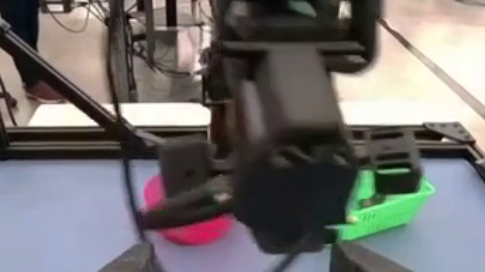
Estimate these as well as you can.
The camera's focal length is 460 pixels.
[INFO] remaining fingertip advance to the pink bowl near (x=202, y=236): 15.5 inches
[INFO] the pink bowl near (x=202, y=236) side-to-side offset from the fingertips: left: 0.2 inches
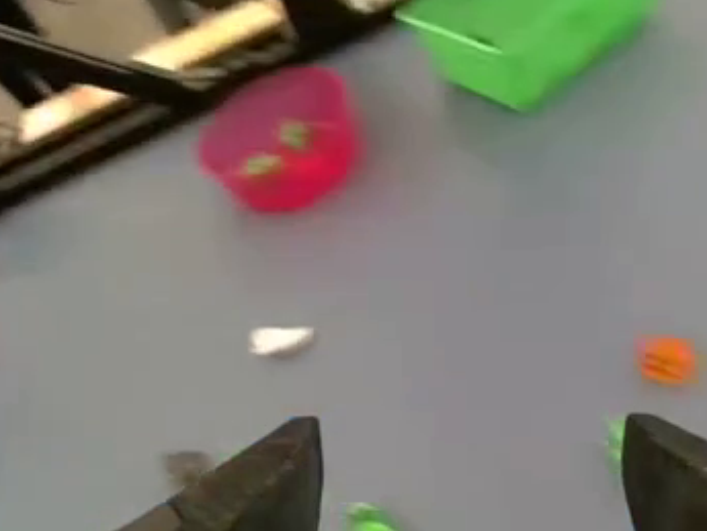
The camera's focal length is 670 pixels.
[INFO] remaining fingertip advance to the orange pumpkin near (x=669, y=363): 7.3 inches
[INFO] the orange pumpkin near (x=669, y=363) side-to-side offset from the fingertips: right: 4.3 inches
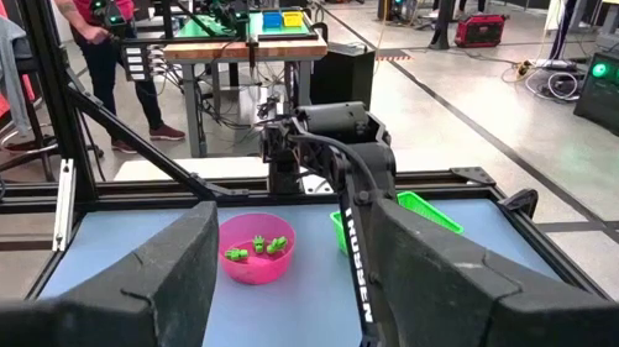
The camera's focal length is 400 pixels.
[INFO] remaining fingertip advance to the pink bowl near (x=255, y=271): 13.9 inches
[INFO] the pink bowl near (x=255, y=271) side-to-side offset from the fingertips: left: 0.4 inches
